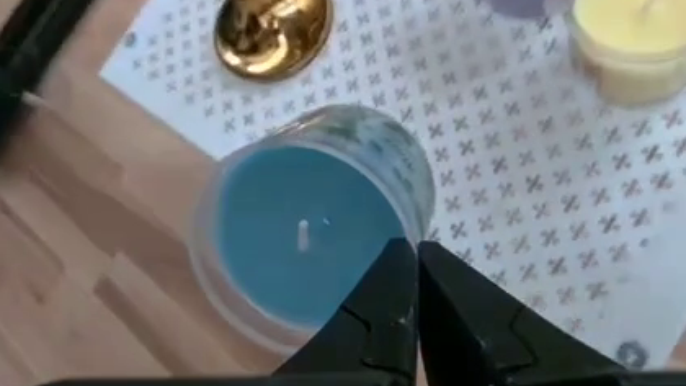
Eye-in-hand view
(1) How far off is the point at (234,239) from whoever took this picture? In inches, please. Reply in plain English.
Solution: The depth of the point at (234,239) is 4.5 in.
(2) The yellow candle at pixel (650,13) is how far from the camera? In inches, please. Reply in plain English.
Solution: Along the camera's viewing axis, the yellow candle at pixel (650,13) is 6.7 in out.
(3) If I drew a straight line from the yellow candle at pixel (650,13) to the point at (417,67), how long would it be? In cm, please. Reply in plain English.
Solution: The actual distance between the yellow candle at pixel (650,13) and the point at (417,67) is close to 10.0 cm.
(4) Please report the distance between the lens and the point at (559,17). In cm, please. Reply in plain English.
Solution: The z-distance from the camera to the point at (559,17) is 22.2 cm.
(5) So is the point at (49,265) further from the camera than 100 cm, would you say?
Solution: no
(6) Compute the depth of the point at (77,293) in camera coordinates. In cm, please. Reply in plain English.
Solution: In camera coordinates, the point at (77,293) has a depth of 48.8 cm.
